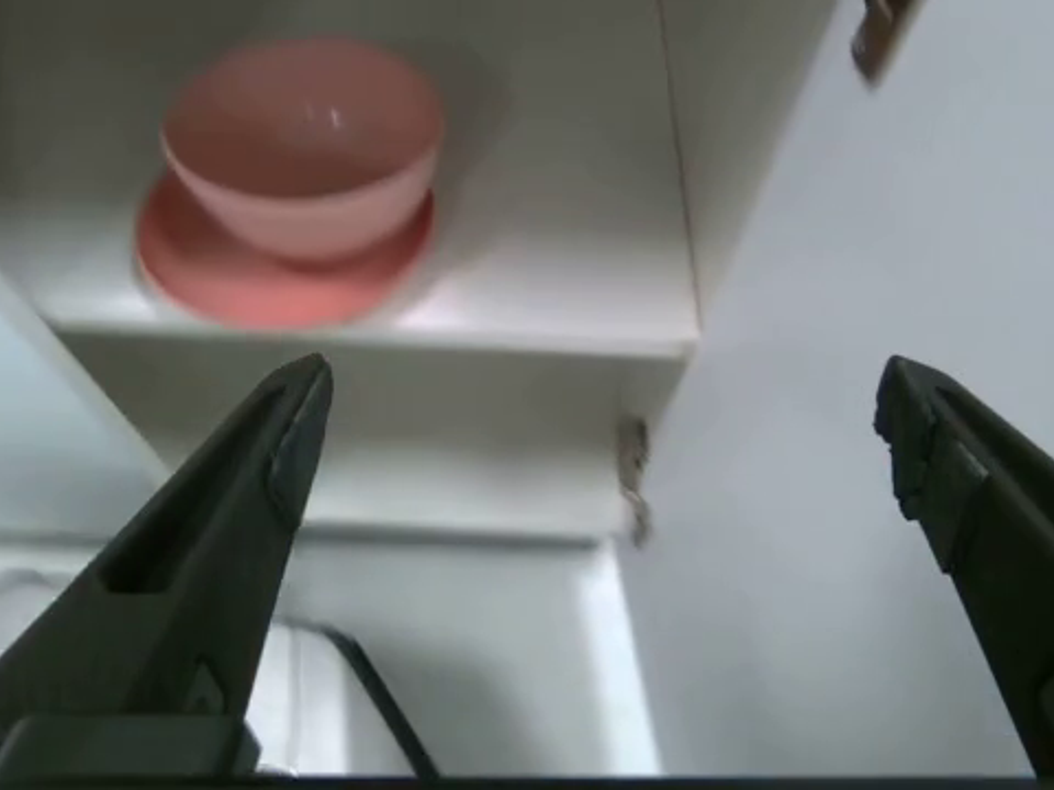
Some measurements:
Width of the pink bowl greater than 89 millimeters? Answer: yep
what is distance of the pink bowl to the camera
No need to be exact. Answer: Along the camera's viewing axis, the pink bowl is 430 millimeters out.
